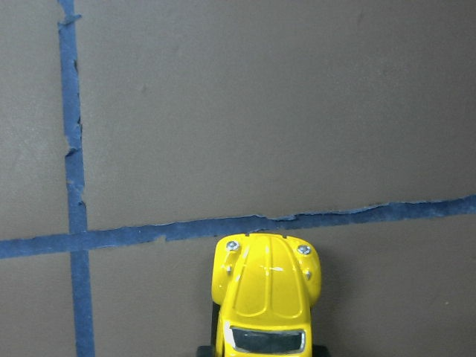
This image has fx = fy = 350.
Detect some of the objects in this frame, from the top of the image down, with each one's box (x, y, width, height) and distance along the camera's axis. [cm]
1. blue tape: [58, 0, 37, 357]; 19.1 cm
2. blue tape: [0, 195, 476, 64]; 17.8 cm
3. yellow toy car: [196, 234, 133, 123]; 13.8 cm

